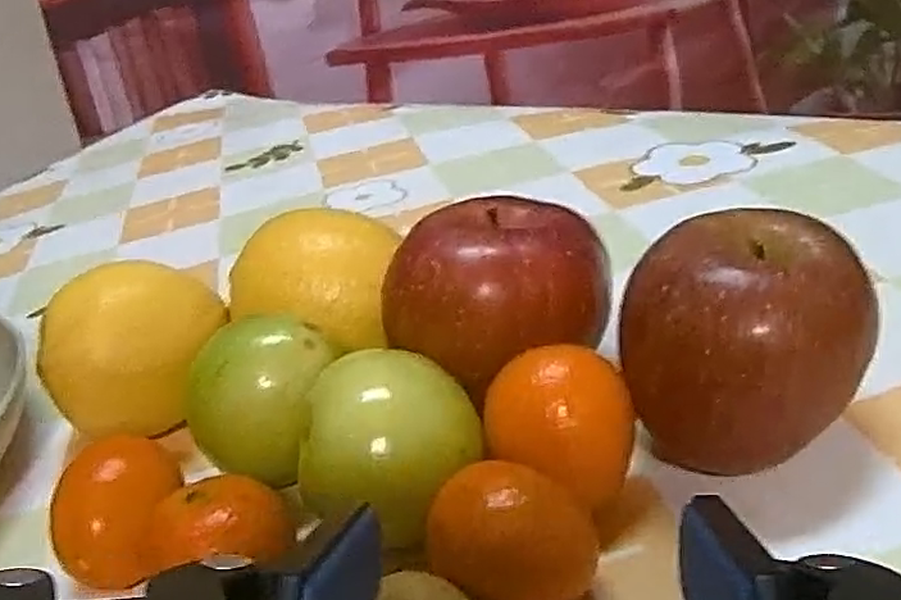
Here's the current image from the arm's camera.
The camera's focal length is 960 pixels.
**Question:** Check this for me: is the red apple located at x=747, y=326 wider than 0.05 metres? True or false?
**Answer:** true

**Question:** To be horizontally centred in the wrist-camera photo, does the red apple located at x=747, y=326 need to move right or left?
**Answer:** left

